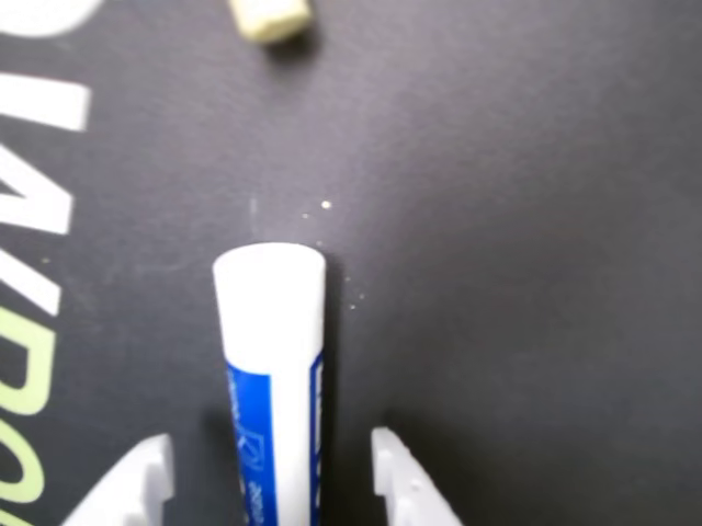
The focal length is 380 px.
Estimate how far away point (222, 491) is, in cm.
10.1
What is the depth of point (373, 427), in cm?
8.8
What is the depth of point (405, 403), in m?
0.085
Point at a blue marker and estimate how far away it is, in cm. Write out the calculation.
Position in the image: (270, 372)
Edge pixels: (228, 384), (320, 384)
Size in the image = 320 - 228 = 92 px
Real size ≈ 1.6 cm
Distance = focal length · real size / size in the image = 380 · 1.6 / 92 = 6.6 cm
